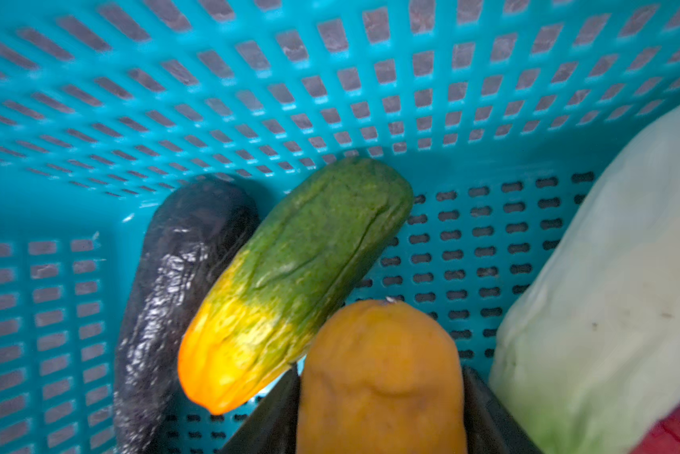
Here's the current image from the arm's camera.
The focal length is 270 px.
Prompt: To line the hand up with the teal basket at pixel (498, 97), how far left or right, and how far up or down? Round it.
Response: 4 cm right; 8 cm up

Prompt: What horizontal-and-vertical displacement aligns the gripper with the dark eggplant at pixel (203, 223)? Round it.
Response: 7 cm left; 4 cm up

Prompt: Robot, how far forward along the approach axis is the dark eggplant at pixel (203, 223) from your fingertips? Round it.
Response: 4 cm

